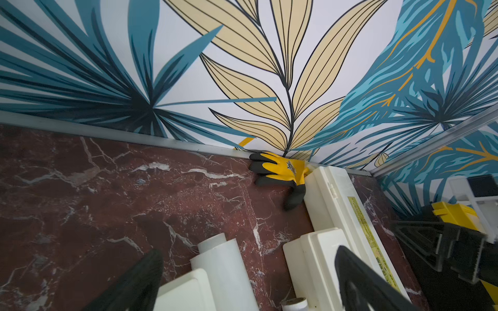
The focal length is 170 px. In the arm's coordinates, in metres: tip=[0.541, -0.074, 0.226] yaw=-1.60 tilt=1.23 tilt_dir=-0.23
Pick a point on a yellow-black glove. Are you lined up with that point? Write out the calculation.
Yellow-black glove: at (282, 171)
Spot straight below the gripper: (190, 279)
Offset right in the picture: about 0.195 m
Offset up in the picture: about 0.227 m
Picture right, in the arm's axes = (cos(yaw), sin(yaw)) = (cos(-1.60), sin(-1.60)) = (-0.029, -1.000)
Picture up, in the arm's axes = (-sin(yaw), cos(yaw)) = (1.000, -0.029)
Move = offset right * picture right + offset up * picture up = 0.195 * (-0.029, -1.000) + 0.227 * (1.000, -0.029) = (0.221, -0.202) m
New position = tip + move = (0.541, -0.074) + (0.221, -0.202) = (0.762, -0.276) m
Distance to move = sqrt(0.221^2 + (-0.202)^2) = 0.299 m
Lined up (within 0.02 m)? 0.299 >= 0.02, so no
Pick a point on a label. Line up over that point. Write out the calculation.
Label: at (381, 260)
Spot straight below the gripper: (190, 279)
Offset right in the picture: about 0.356 m
Offset up in the picture: about 0.050 m
Picture right, in the arm's axes = (cos(yaw), sin(yaw)) = (cos(-1.60), sin(-1.60)) = (-0.029, -1.000)
Picture up, in the arm's axes = (-sin(yaw), cos(yaw)) = (1.000, -0.029)
Move = offset right * picture right + offset up * picture up = 0.356 * (-0.029, -1.000) + 0.050 * (1.000, -0.029) = (0.040, -0.357) m
New position = tip + move = (0.541, -0.074) + (0.040, -0.357) = (0.581, -0.431) m
Distance to move = sqrt(0.040^2 + (-0.357)^2) = 0.359 m
Already lined up (within 0.02 m)? 0.359 >= 0.02, so no
